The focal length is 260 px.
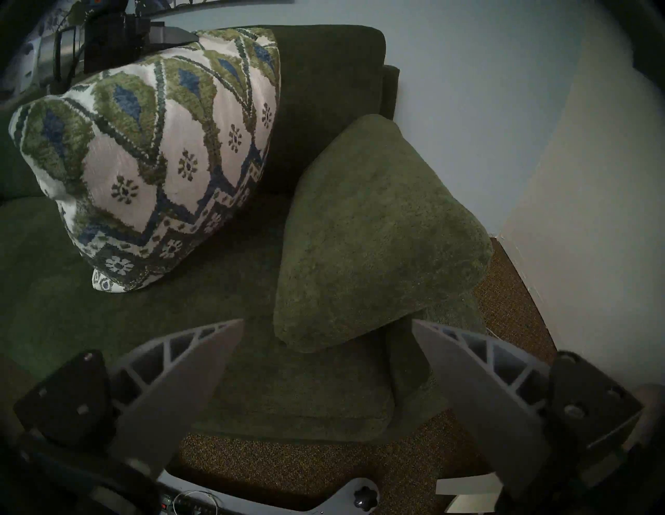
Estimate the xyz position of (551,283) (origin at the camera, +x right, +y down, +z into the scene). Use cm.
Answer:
(105.1, 13.1, 104.5)

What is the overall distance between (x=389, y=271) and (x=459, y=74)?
1.050 m

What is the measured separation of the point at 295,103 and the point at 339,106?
4.30 inches

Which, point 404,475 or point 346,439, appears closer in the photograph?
point 346,439

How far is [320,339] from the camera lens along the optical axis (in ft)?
1.042

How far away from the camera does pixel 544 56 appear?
75.1 centimetres

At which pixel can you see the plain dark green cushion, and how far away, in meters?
[378,234], 0.277 meters

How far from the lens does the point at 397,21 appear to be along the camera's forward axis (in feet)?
2.482

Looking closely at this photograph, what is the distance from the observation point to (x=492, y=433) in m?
0.062

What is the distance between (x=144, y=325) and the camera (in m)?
0.399

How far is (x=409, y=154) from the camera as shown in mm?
378

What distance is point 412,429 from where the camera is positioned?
42.1 cm

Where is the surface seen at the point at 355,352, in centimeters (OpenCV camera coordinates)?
(4.3, 15.5, 39.6)

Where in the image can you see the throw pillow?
(150, 150)

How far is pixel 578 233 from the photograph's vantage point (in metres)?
0.889

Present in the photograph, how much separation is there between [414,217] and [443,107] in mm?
990

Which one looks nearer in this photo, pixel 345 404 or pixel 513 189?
pixel 345 404

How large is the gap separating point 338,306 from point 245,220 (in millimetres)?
409

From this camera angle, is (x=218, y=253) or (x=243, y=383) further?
(x=218, y=253)
